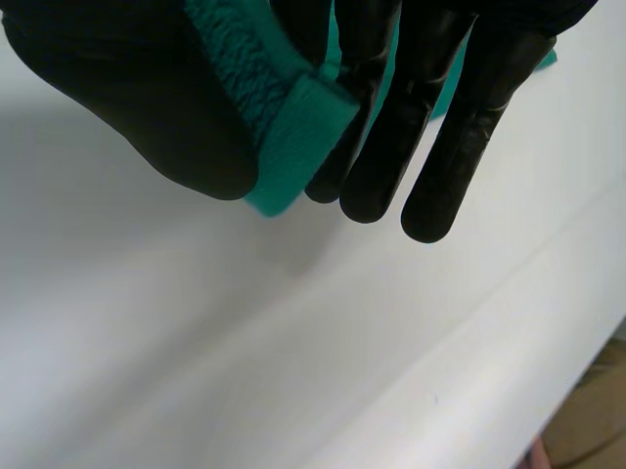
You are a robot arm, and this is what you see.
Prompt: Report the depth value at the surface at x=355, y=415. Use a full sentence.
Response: The surface at x=355, y=415 is at a depth of 19.6 centimeters.

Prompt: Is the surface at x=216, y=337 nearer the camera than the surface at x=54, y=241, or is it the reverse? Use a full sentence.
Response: The nearer to the camera, of the surface at x=216, y=337 and the surface at x=54, y=241, is the surface at x=54, y=241.

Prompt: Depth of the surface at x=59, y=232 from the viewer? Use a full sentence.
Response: Looking through the camera, the surface at x=59, y=232 is about 14.0 centimeters away.

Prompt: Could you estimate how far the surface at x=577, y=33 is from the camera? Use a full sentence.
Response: The distance between the lens and the surface at x=577, y=33 is 37.2 centimeters.

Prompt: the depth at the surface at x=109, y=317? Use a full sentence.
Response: By my estimate, the surface at x=109, y=317 is 14.6 centimeters from the camera.

